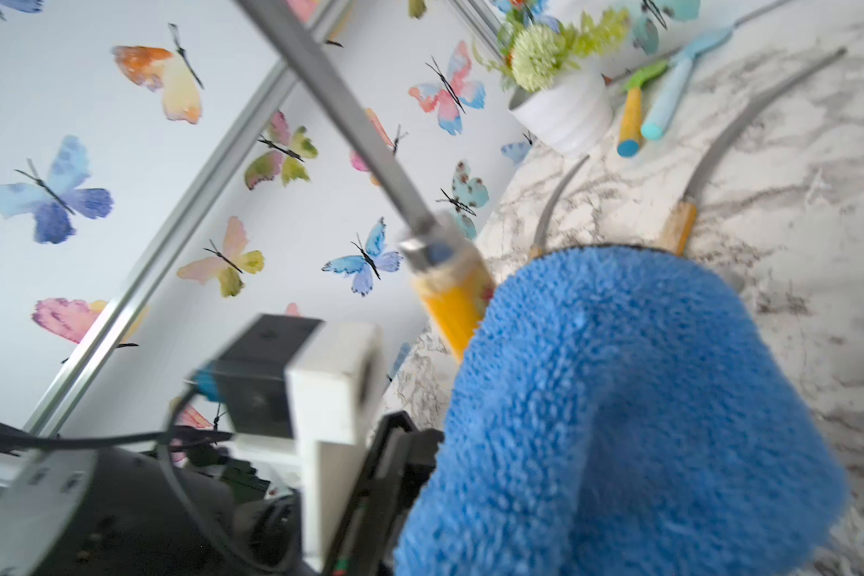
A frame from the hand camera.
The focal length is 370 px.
Input: Check whether the white flower pot near 566,112 measures more than 0.068 meters from side to side. Return a boolean.
Output: True
Input: How far does the white flower pot near 566,112 lie from the point of view of this shot?
Output: The depth of the white flower pot near 566,112 is 0.500 meters.
